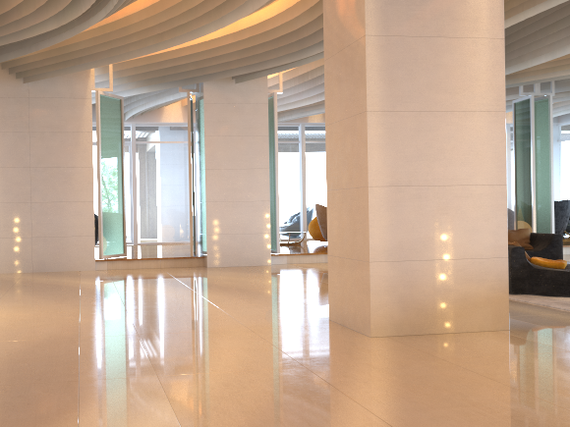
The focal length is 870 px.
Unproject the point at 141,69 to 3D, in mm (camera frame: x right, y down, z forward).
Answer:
(-2760, -2766, 16673)

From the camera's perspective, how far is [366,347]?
6685 millimetres

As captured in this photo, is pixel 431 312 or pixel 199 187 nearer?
pixel 431 312

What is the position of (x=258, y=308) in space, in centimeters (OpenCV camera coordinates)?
(-29, 104, 949)

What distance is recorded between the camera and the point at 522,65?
618 inches

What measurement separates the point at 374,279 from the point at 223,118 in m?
9.88

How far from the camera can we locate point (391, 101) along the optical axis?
23.8 feet

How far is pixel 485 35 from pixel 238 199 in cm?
968

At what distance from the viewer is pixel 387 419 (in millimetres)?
4408

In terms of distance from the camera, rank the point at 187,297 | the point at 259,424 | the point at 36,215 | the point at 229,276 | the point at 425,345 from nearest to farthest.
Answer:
the point at 259,424 < the point at 425,345 < the point at 187,297 < the point at 229,276 < the point at 36,215

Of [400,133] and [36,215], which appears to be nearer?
[400,133]

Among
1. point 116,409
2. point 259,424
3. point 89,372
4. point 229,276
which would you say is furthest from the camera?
point 229,276

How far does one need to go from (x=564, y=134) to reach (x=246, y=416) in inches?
930

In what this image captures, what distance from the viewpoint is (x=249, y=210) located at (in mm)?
16736

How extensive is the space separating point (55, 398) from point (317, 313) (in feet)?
13.9

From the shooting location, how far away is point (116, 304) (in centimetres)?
1015

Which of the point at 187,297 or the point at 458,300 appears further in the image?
the point at 187,297

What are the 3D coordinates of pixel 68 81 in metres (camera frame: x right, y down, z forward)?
(-4.05, -2.46, 16.24)

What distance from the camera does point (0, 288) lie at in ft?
41.9

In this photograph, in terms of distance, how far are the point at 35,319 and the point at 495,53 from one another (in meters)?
5.18

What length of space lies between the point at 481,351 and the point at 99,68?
12.6 m

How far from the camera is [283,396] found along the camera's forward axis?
16.4 feet

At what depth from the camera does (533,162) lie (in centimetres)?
1843
